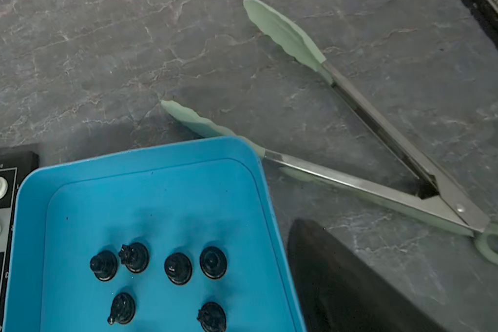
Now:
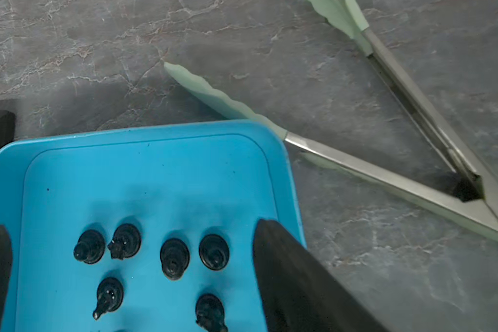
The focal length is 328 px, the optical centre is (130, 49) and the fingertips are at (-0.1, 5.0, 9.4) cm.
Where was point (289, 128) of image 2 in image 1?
[269, 148]
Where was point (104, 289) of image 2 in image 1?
[117, 303]
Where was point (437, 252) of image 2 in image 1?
[412, 250]
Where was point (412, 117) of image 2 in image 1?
[376, 133]
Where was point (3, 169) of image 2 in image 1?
[28, 196]
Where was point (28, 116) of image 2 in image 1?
[50, 156]
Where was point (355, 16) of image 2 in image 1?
[313, 52]
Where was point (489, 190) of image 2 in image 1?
[443, 186]
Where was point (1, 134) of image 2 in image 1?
[27, 171]
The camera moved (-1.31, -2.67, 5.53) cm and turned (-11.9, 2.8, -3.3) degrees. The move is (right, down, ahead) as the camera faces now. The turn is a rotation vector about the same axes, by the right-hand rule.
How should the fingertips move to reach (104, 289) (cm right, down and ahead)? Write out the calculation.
Match in image 1: (117, 303)
Lens distortion: small
With the camera's turn undone = (117, 303) rotated by (11.9, -2.8, 3.3) degrees = (92, 207)
Shift in y = 207 - 289 = -82 px
Pixels from centre = 207 - 49 = 158 px
Depth = (focal length · move down - pixels from centre · move ahead) / shift = (328 · (-2.67) - 158 · 5.53) / (-82) = (-875.76 - 873.74) / (-82) = -1749.5 / (-82) = 21.3 cm
Right of the camera ≈ -1.7 cm
Down from the camera ≈ 14.6 cm
Offset = (right, down, depth) - fingertips = (-1.7, 14.6, 21.3) - (-0.1, 5.0, 9.4) = (-1.6, 9.6, 11.9) cm
Would the fingertips close on that exact spot? no
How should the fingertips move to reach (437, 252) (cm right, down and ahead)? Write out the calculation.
Match in image 1: (412, 250)
Lens distortion: small
With the camera's turn undone = (412, 250) rotated by (11.9, -2.8, 3.3) degrees = (352, 173)
Shift in x = 352 - 437 = -85 px
Pixels from centre = 352 - 130 = 222 px
Depth = (focal length · move right - pixels from centre · move ahead) / shift = (328 · (-1.31) - 222 · 5.53) / (-85) = (-429.68 - 1227.66) / (-85) = -1657.34 / (-85) = 19.5 cm
Right of the camera ≈ 18.3 cm
Down from the camera ≈ 11.3 cm
Offset = (right, down, depth) - fingertips = (18.3, 11.3, 19.5) - (-0.1, 5.0, 9.4) = (18.4, 6.3, 10.1) cm
Would the fingertips close on that exact spot? no
